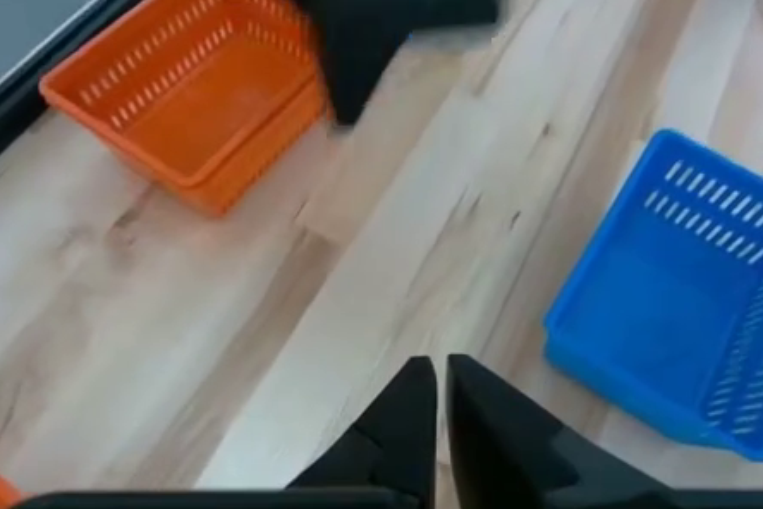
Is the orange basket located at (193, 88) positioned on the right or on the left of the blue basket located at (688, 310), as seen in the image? left
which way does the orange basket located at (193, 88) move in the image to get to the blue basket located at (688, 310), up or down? down
